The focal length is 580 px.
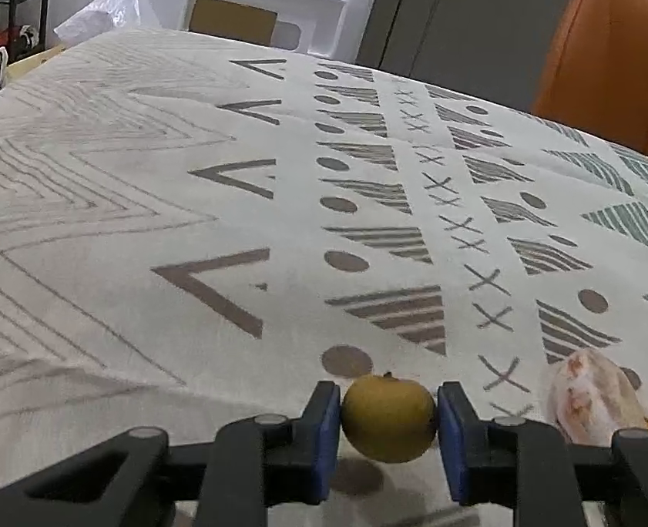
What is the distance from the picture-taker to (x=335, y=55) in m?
1.602

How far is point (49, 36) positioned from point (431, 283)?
5.768 ft

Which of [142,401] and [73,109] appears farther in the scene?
[73,109]

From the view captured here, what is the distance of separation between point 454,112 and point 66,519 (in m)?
0.414

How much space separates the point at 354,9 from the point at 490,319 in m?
1.496

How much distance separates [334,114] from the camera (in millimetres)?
367

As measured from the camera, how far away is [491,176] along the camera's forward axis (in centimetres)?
34.5

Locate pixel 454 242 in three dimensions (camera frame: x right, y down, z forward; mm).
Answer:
(62, -10, 270)

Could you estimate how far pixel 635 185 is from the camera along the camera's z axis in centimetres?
39.6

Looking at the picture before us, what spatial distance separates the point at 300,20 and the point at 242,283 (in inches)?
58.64

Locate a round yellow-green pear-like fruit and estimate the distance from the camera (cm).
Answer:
(387, 417), 13.3 cm

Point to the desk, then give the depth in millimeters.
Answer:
(90,223), 223 millimeters

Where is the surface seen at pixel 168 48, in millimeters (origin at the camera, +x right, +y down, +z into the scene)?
(-122, -162, 406)

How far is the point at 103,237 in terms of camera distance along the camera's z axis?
0.715 ft

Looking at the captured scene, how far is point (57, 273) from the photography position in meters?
0.198

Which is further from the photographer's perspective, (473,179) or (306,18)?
(306,18)

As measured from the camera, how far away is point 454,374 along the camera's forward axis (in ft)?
0.694

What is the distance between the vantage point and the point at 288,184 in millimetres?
281
